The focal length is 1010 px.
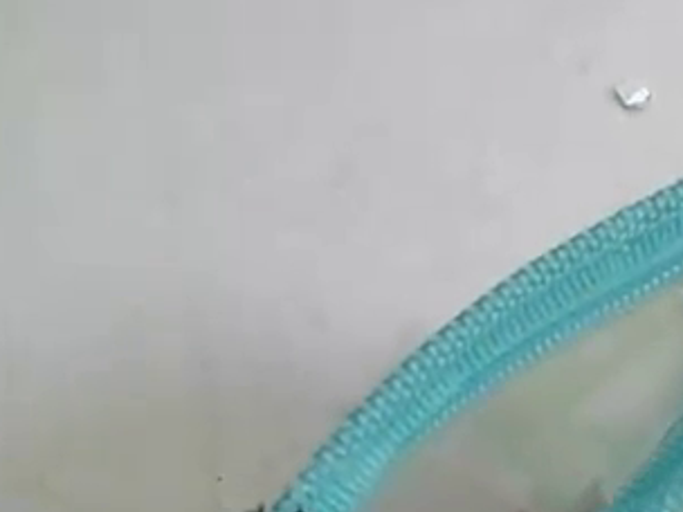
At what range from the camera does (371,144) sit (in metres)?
0.37

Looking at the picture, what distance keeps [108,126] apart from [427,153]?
0.12 m

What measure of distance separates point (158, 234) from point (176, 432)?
7.4cm

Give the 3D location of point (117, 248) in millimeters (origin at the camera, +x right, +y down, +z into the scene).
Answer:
(-79, -3, 357)

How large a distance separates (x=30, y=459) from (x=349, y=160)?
0.498 ft

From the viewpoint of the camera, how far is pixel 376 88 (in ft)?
1.26

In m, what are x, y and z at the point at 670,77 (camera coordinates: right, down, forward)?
(0.121, -0.065, 0.382)

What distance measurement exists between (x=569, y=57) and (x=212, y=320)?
167 millimetres

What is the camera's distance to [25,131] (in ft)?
1.25

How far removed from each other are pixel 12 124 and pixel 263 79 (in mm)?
95

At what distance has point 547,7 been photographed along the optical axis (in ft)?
1.31

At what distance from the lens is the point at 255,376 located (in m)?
0.33

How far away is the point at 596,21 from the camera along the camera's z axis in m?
0.40

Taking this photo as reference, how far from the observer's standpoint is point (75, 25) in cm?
40.1

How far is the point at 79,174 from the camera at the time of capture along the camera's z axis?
1.217 feet

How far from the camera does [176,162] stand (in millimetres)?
372

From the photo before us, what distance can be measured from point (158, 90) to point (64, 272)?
80 mm

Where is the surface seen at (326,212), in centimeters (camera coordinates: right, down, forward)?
(-0.5, -1.5, 36.1)
